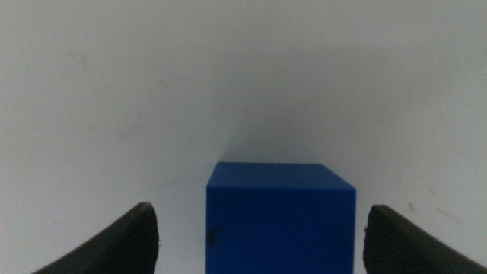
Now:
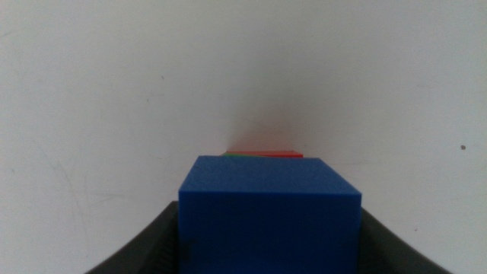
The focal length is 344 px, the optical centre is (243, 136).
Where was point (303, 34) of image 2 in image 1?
out of view
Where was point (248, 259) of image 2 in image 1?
moved
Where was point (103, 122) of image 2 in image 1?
out of view
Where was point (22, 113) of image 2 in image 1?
out of view
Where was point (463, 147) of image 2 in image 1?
out of view
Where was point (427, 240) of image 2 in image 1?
out of view
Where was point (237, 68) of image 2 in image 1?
out of view
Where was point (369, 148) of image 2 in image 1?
out of view
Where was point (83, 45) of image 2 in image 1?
out of view
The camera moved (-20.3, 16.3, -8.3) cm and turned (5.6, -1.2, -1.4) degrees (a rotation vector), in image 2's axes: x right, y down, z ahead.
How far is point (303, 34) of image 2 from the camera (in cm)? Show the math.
Same point in image 1: out of view, so can't triangulate
Estimated depth ≈ 24.6 cm
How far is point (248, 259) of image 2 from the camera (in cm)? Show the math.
Same point in image 1: it moved, so can't triangulate
Estimated depth ≈ 10.0 cm
